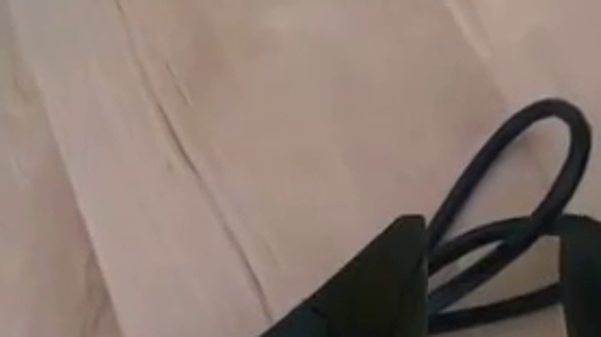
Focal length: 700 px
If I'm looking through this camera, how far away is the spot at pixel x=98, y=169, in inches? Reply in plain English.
The spot at pixel x=98, y=169 lies at roughly 6.6 inches from the camera.
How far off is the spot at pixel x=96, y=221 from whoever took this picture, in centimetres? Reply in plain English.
The spot at pixel x=96, y=221 is at a depth of 16.4 centimetres.
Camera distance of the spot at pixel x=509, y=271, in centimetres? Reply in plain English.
From where the picture was taken, the spot at pixel x=509, y=271 is about 13.2 centimetres away.
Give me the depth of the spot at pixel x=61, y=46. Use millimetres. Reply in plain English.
From the viewpoint of this photo, the spot at pixel x=61, y=46 is 178 millimetres away.
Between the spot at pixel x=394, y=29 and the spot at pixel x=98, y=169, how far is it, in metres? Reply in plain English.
A string stretched from the spot at pixel x=98, y=169 to the spot at pixel x=394, y=29 would measure 0.073 metres.
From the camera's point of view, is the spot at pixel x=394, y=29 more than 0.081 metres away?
yes
